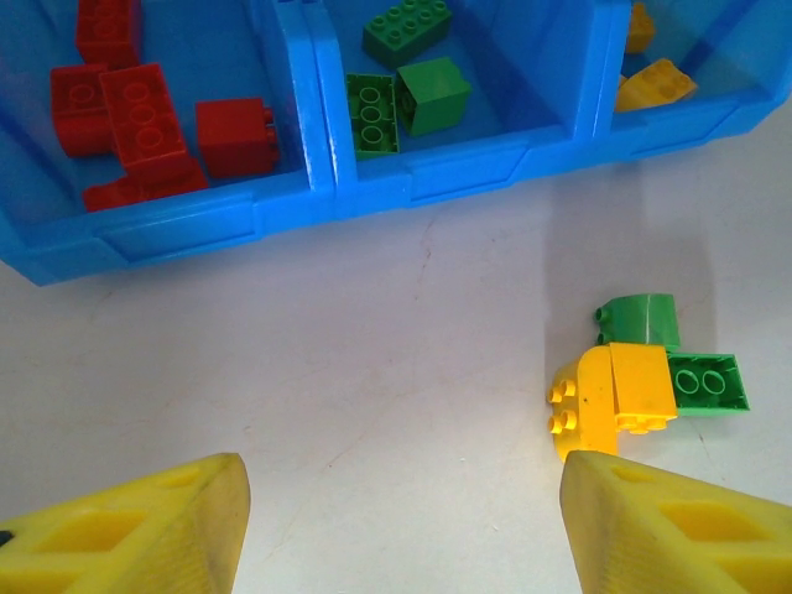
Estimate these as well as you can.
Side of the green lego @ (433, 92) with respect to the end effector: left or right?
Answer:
My answer: right.
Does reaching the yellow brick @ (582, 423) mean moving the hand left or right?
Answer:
Right, I think.
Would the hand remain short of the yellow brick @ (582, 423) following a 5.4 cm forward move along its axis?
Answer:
Yes.
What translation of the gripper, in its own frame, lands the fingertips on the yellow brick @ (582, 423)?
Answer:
Shift 89 mm right, 88 mm down and 120 mm forward.
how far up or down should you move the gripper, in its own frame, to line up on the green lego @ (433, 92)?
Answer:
The TCP, moving up or down in the gripper frame to center on the green lego @ (433, 92), needs to go 55 mm up.
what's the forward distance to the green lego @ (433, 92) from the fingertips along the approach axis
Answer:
Around 266 mm forward.
